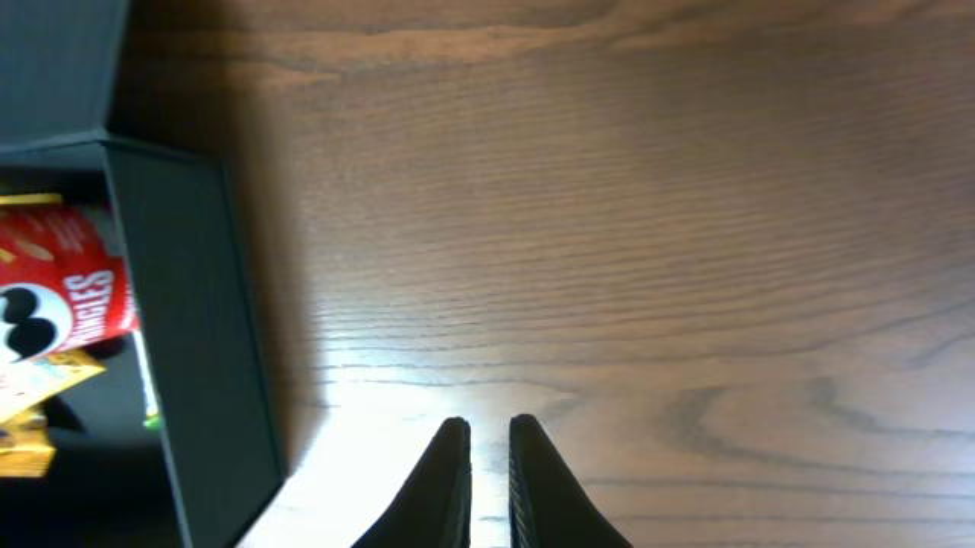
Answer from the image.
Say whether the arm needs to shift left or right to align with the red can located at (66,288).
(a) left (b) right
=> a
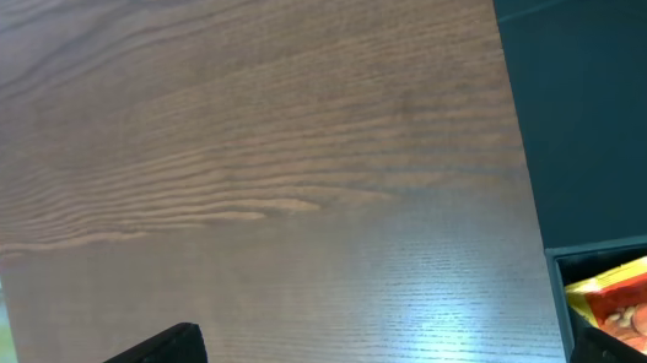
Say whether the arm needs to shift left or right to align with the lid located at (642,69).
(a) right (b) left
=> a
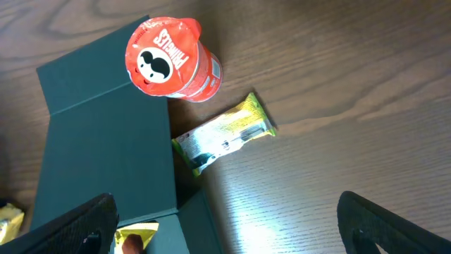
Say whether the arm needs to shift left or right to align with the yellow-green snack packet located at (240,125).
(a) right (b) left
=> a
